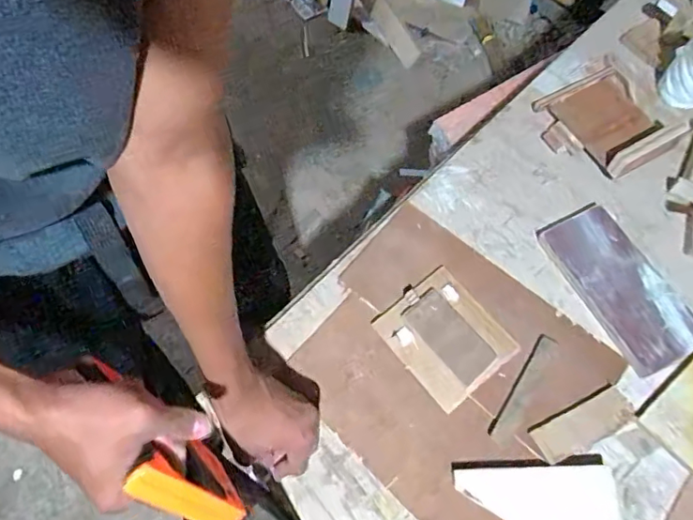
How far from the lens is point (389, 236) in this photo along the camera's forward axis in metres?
0.702

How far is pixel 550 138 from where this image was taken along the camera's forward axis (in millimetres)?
742

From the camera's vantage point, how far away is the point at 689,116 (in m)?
0.737

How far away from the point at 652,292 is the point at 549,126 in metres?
0.268

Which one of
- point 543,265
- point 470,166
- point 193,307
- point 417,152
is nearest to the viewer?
point 193,307

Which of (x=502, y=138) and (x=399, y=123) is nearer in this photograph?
(x=502, y=138)

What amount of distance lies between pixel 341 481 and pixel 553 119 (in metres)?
0.554

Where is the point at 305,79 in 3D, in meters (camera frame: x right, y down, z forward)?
(-0.144, -0.638, 1.788)

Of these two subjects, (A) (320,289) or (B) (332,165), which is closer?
(A) (320,289)

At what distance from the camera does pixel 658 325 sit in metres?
0.613

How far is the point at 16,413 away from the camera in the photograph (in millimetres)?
347

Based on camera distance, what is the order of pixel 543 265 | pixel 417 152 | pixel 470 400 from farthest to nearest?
pixel 417 152, pixel 543 265, pixel 470 400

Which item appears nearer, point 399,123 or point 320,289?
point 320,289

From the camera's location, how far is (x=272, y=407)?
52.1cm

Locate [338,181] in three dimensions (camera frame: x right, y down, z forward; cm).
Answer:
(-2.6, -25.1, 162.5)

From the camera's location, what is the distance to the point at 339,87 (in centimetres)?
177.7

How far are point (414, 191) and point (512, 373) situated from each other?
10.40 inches

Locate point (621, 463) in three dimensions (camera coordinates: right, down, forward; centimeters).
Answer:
(29.0, 21.1, 58.5)

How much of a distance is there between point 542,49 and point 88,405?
1.868 m

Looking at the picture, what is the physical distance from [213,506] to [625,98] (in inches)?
28.99

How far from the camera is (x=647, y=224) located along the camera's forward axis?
2.272 feet

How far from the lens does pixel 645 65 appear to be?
2.560ft

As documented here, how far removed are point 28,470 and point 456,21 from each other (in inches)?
72.36
